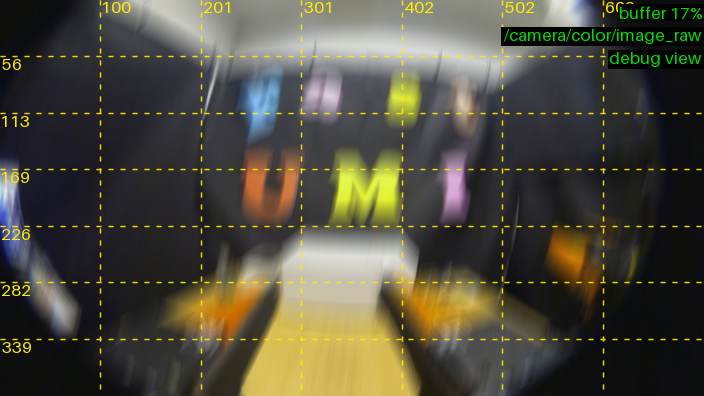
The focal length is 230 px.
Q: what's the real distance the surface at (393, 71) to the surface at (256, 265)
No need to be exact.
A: 1336 millimetres.
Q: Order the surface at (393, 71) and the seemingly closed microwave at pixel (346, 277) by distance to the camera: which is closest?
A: The seemingly closed microwave at pixel (346, 277).
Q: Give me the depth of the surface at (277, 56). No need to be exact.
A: 1221 millimetres.
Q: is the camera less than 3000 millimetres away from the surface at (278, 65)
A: Yes.
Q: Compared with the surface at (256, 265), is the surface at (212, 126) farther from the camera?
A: Yes.
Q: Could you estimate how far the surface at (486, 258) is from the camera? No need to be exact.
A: 1002 millimetres.
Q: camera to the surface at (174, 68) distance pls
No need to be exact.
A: 658 millimetres.
